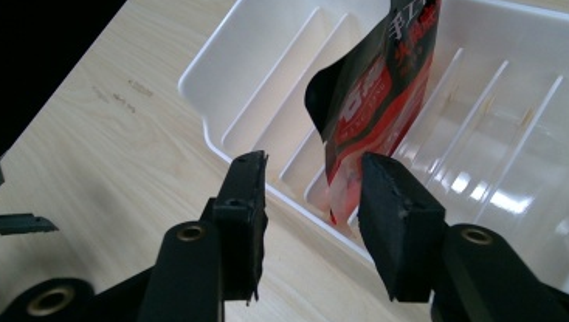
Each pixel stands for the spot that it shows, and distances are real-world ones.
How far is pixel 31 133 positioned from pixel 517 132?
1.738ft

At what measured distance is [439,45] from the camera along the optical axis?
0.682ft

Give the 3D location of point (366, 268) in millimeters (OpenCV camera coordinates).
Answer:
(56, 74, 233)

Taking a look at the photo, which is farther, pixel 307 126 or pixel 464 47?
pixel 307 126

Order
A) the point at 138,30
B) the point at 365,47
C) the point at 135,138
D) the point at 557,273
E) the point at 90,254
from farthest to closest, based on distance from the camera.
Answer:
the point at 138,30, the point at 135,138, the point at 90,254, the point at 557,273, the point at 365,47

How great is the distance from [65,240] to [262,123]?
259 mm

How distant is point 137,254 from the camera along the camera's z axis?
30.8 cm

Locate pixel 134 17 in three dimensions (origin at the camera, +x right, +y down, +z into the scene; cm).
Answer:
(-19.9, -19.0, 43.6)

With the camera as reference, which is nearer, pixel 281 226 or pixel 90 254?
pixel 281 226

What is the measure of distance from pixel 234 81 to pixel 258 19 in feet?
0.16

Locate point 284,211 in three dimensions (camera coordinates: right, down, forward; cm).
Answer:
(0.0, 4.0, 26.9)

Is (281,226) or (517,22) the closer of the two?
(517,22)

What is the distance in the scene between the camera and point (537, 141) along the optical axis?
21.5cm

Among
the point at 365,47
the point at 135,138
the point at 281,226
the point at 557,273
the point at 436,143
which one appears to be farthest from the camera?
the point at 135,138

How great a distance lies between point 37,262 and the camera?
352 millimetres

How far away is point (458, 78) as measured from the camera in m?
0.22

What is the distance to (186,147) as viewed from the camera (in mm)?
328

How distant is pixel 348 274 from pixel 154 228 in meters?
0.18

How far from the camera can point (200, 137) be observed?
1.069ft

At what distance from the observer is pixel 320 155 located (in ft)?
0.72

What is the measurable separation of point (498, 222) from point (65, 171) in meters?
0.42

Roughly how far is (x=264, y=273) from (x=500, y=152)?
18.6cm

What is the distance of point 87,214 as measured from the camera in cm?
34.8
